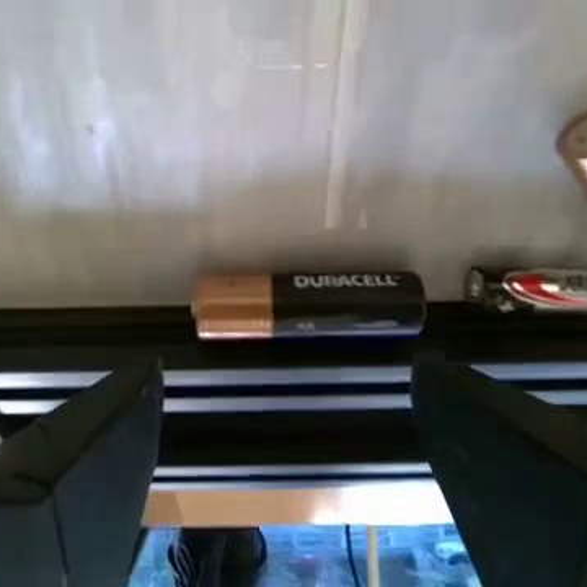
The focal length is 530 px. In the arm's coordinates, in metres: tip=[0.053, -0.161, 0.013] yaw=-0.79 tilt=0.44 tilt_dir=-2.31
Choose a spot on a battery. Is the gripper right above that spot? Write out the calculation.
Battery: at (266, 304)
Where the gripper would land: (284, 350)
Gap right in the image ~ -0.004 m
Gap up in the image ~ 0.012 m
Image right, in the arm's axes = (cos(yaw), sin(yaw)) = (cos(-0.79), sin(-0.79)) = (0.704, -0.710)
Image up, in the arm's axes = (-sin(yaw), cos(yaw)) = (0.710, 0.704)
Move = gap right * image right + gap up * image up = -0.004 * (0.704, -0.710) + 0.012 * (0.710, 0.704) = (0.006, 0.011) m
New position = tip + move = (0.053, -0.161) + (0.006, 0.011) = (0.059, -0.150) m
Length of the move = sqrt(0.006**2 + 0.011**2) = 0.013 m
Lined up (within 0.02 m)? 0.013 < 0.02, so yes
